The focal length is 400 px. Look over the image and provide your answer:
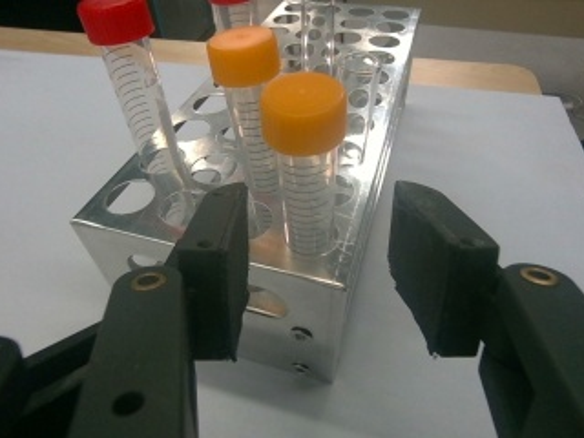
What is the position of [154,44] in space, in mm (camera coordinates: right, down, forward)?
(-166, -210, 475)

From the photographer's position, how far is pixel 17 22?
1.287 m

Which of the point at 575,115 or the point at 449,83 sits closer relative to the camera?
the point at 449,83

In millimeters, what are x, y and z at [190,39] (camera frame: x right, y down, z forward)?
(-459, -816, 1793)

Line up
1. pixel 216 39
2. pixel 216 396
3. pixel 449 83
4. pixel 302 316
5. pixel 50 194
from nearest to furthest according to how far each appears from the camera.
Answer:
pixel 216 39 < pixel 302 316 < pixel 216 396 < pixel 50 194 < pixel 449 83

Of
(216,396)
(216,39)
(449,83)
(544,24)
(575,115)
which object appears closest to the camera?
(216,39)

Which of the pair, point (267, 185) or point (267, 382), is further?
point (267, 382)

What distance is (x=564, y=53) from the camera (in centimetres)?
189.2

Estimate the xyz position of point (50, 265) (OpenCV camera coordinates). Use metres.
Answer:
(-0.136, 0.026, 0.221)

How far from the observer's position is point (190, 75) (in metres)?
0.374

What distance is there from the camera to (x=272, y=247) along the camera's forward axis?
0.130m

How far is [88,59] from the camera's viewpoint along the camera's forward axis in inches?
15.96

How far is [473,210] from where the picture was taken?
243 mm

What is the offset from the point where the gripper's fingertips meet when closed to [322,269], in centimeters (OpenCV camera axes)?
(0.1, 0.9, 1.2)

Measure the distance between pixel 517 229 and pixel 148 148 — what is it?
0.677ft

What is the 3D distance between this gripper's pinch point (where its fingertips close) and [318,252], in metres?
0.015

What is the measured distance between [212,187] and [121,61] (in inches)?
2.05

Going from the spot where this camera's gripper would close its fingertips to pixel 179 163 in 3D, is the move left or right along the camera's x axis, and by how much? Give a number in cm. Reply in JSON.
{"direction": "left", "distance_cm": 5.4}

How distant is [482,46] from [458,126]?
2009 mm

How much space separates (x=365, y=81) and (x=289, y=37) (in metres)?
0.073

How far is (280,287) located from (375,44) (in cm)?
17.6

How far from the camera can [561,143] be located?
288 mm

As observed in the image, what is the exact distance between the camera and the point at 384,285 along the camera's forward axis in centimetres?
20.6

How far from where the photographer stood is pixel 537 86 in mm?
385

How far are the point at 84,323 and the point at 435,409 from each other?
166 millimetres

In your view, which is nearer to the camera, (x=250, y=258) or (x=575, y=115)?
(x=250, y=258)

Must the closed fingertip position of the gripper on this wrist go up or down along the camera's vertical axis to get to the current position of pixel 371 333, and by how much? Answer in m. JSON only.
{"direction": "down", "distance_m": 0.047}
